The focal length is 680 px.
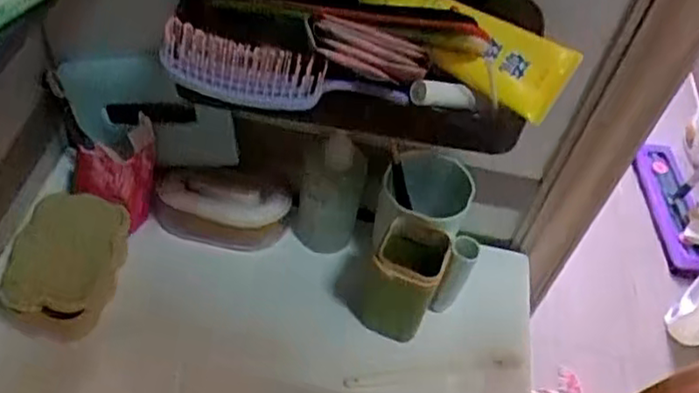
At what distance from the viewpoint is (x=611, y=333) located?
173.0 cm

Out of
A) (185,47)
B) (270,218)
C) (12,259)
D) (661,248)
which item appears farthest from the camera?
(661,248)

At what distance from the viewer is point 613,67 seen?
1.764 feet

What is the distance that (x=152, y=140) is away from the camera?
63.6cm

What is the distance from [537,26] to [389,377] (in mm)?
314

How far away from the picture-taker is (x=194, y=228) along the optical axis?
25.26 inches

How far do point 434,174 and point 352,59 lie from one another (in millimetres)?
214

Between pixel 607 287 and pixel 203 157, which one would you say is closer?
pixel 203 157

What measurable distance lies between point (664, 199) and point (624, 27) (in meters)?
1.235

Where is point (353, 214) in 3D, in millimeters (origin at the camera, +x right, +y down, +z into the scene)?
(4, 18, 670)

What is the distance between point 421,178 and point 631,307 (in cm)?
127.5

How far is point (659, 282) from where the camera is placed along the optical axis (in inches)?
67.12

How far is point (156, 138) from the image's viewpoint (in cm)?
64.3

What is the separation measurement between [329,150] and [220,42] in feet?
0.597

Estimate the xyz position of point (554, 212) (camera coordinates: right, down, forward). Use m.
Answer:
(0.195, 0.015, 0.665)

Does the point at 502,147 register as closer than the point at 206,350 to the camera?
Yes

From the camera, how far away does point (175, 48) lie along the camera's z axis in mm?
432

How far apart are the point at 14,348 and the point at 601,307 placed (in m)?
1.454

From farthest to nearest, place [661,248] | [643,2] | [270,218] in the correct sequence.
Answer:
[661,248] > [270,218] > [643,2]

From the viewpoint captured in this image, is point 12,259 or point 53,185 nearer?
point 12,259

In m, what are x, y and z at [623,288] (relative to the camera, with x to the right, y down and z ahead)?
(0.661, 0.222, 1.695)

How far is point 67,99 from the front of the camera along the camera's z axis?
2.070 feet

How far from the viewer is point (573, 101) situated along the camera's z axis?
558mm
